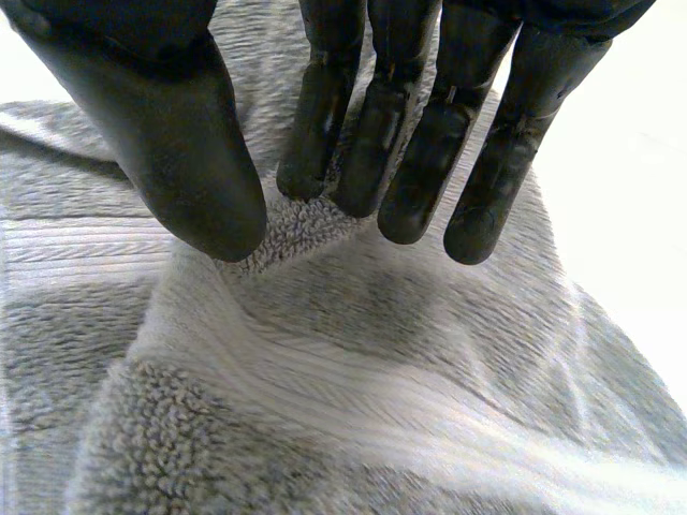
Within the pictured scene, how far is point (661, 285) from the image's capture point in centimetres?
43.6

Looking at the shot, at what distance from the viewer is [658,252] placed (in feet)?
1.642

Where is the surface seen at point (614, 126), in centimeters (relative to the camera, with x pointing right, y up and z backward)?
(43.0, 20.1, -65.6)

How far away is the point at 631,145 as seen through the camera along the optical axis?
2.076 ft

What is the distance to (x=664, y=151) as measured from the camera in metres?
0.605

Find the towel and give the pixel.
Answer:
(376, 366)

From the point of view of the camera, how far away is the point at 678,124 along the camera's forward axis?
0.588 metres

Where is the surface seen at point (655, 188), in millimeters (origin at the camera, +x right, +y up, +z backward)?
(449, 94, -595)

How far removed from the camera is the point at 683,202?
0.581 metres

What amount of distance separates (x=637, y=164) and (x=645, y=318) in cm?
35.9

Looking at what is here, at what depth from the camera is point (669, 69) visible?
0.593 m

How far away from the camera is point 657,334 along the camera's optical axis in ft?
1.167
